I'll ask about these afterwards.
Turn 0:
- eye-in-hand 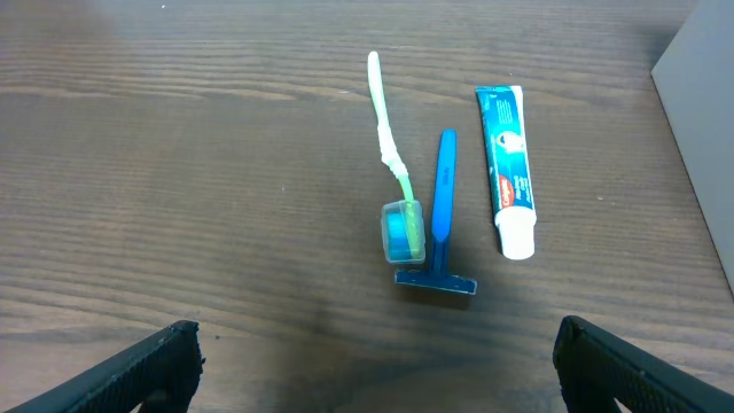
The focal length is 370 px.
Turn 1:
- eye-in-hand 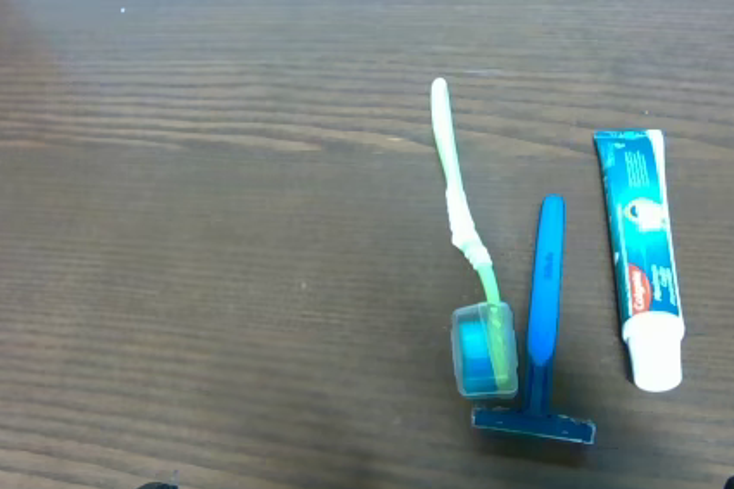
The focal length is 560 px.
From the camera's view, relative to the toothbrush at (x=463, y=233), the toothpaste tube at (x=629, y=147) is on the right.
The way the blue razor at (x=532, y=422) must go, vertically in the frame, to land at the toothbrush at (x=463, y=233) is up.
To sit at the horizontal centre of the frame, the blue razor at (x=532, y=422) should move left.
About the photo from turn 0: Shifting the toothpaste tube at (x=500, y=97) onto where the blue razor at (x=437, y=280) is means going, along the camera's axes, 5.5 centimetres left, 11.3 centimetres down and 6.1 centimetres back.
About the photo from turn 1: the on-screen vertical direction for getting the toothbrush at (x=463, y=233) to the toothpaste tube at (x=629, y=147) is up
